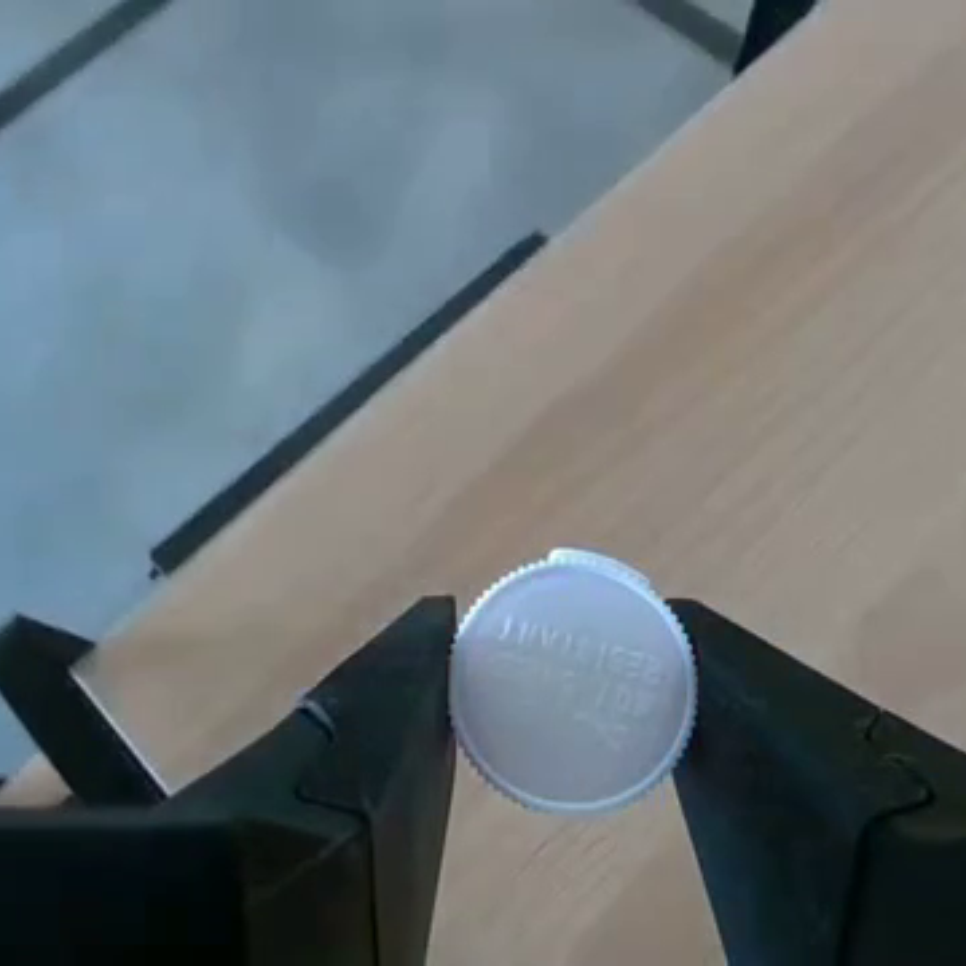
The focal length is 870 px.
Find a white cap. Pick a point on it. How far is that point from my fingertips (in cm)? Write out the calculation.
Where the fingertips would meet: pixel (574, 642), depth ≈ 11.0 cm
White cap: pixel (567, 682), depth ≈ 8.9 cm
Ahead = object depth - fingertip depth = 8.9 - 11.0 = -2.1 cm
Right of the fingertips ≈ -0.3 cm
Down from the fingertips ≈ 0.1 cm
Total distance = √(ahead² + right² + down²) = √((-2.1)² + (-0.3)² + 0.1²) = 2.1 cm
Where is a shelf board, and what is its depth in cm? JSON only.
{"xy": [948, 350], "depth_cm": 20.9}
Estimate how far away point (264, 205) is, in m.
1.393
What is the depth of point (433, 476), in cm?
20.5
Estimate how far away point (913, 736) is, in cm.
7.1
